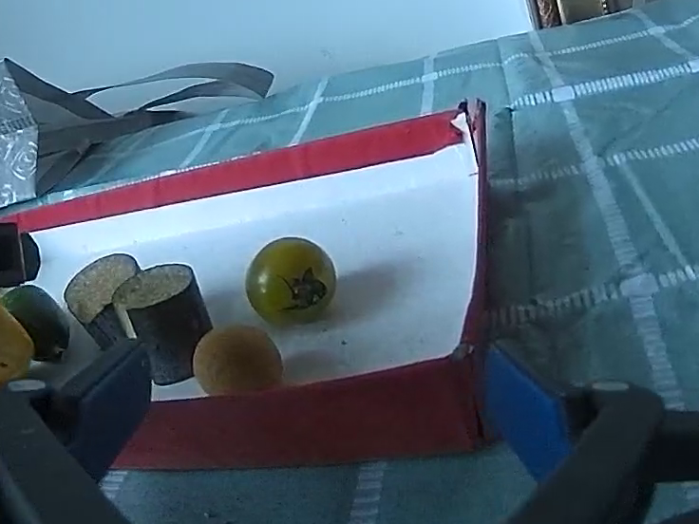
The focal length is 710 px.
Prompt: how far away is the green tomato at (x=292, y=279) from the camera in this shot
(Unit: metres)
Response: ~0.260 m

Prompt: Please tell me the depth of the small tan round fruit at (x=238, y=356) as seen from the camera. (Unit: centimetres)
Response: ~22.7 cm

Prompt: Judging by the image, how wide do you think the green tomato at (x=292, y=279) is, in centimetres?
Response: ~3.4 cm

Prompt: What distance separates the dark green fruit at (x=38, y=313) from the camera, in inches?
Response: ~12.0 in

